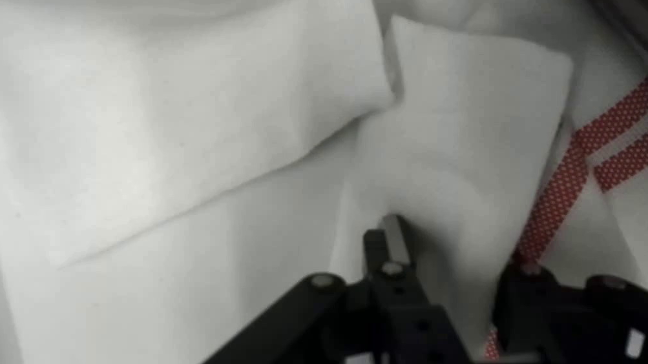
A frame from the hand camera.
The depth of the spot at pixel <19, 349> is 197 millimetres.
Measured point to point, the spot at pixel <585, 223> and the towel near <468, 110> are 53 millimetres apart.
The camera is separated from the towel near <468, 110> by 138 millimetres.
